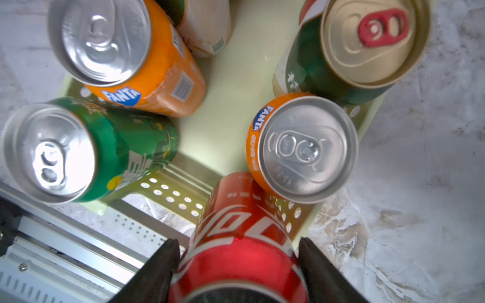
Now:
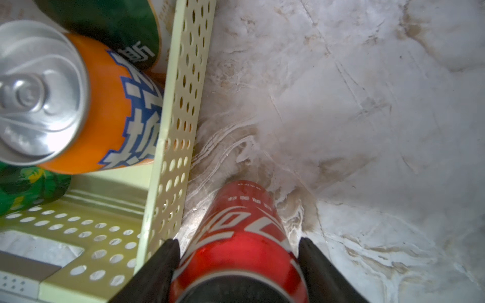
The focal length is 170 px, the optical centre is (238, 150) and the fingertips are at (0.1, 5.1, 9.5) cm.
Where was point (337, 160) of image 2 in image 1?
[396, 213]
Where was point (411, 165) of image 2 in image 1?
[446, 234]
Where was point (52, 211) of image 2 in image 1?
[155, 180]
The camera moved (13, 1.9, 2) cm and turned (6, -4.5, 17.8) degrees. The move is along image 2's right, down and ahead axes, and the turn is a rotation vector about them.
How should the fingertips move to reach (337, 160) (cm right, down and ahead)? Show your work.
Match in image 1: (396, 213)
Lens distortion: small
Corrected for the turn = (396, 213) rotated by (-6, 4.5, -17.8) degrees = (445, 179)
Disparity in x = 445 − 337 = 108 px
Pixels from centre = 445 − 238 = 207 px
Depth = (focal length × move right − pixels from centre × move ahead) ÷ disparity = (170 × 13 − 207 × 2) ÷ 108 = (2210 − 414) ÷ 108 = 1796 ÷ 108 = 16.6 cm
Right of the camera = (x − centre x) × depth ÷ focal length = (337 − 238) × 16.6 ÷ 170 = 9.7 cm
Down from the camera = (y − centre y) × depth ÷ focal length = (160 − 150) × 16.6 ÷ 170 = 1.0 cm
Offset = (right, down, depth) − fingertips = (9.7, 1.0, 16.6) − (0.1, 5.1, 9.5) = (9.6, -4.1, 7.1) cm
Between the fingers? no
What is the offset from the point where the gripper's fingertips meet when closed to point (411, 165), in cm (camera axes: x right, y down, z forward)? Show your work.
Match in image 1: (446, 234)
Lens distortion: small
Corrected for the turn = (446, 234) rotated by (-6, 4.5, -17.8) degrees = (515, 186)
Disparity in x = 515 − 411 = 104 px
Pixels from centre = 515 − 238 = 277 px
Depth = (focal length × move right − pixels from centre × move ahead) ÷ disparity = (170 × 13 − 277 × 2) ÷ 104 = (2210 − 554) ÷ 104 = 1656 ÷ 104 = 15.9 cm
Right of the camera = (x − centre x) × depth ÷ focal length = (411 − 238) × 15.9 ÷ 170 = 16.2 cm
Down from the camera = (y − centre y) × depth ÷ focal length = (165 − 150) × 15.9 ÷ 170 = 1.4 cm
Offset = (right, down, depth) − fingertips = (16.2, 1.4, 15.9) − (0.1, 5.1, 9.5) = (16.1, -3.7, 6.4) cm
Between the fingers? no
